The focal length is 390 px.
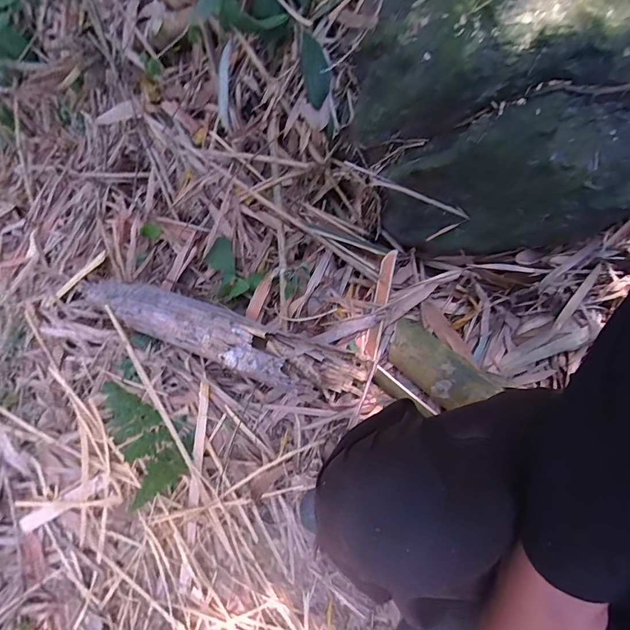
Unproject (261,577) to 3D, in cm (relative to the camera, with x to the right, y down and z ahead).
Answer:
(-9.8, 47.8, 70.8)

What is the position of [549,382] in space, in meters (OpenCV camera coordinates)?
(0.388, 0.112, 0.645)

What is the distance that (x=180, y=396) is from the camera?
794 millimetres

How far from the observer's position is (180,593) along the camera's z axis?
72.5 centimetres

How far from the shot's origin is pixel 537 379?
648mm

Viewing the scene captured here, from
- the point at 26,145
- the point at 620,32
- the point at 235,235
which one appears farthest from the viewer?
the point at 26,145

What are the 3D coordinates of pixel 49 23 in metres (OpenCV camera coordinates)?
(-0.804, -0.882, 1.178)

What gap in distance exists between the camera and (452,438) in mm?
307

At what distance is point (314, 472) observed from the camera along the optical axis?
710mm

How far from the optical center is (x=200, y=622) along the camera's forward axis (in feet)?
2.289

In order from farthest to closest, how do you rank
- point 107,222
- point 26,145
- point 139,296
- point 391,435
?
1. point 26,145
2. point 107,222
3. point 139,296
4. point 391,435

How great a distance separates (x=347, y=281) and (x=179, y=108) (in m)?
0.528

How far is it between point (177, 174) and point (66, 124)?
0.709 meters

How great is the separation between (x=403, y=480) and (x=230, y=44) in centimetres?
88.3

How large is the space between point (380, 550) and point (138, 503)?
1.663 feet

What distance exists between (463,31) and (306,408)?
0.608 m

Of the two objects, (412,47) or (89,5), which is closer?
(412,47)

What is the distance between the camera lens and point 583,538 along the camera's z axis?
0.295 m

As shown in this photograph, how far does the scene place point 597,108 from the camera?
473 mm

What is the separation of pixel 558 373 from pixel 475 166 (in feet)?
1.195

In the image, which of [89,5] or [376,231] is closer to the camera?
[376,231]

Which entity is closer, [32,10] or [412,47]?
[412,47]

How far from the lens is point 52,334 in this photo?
854 mm
